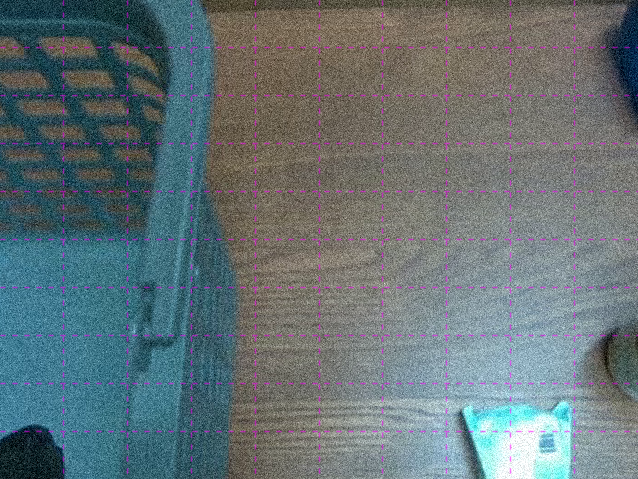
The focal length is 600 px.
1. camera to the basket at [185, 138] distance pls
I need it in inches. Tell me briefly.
Depth: 8.9 in.
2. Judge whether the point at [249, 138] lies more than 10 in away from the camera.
Yes
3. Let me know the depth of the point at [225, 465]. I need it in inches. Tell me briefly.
Roughly 16.6 in.
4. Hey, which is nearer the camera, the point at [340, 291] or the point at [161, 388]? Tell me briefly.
The point at [161, 388].
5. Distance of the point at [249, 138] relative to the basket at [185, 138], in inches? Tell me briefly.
~12.7 in
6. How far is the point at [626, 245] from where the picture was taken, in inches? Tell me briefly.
Roughly 18.7 in from the viewpoint.
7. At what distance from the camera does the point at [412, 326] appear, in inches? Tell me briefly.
The point at [412, 326] sits about 18.5 in away.
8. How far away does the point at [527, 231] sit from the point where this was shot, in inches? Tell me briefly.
Around 19.2 in.
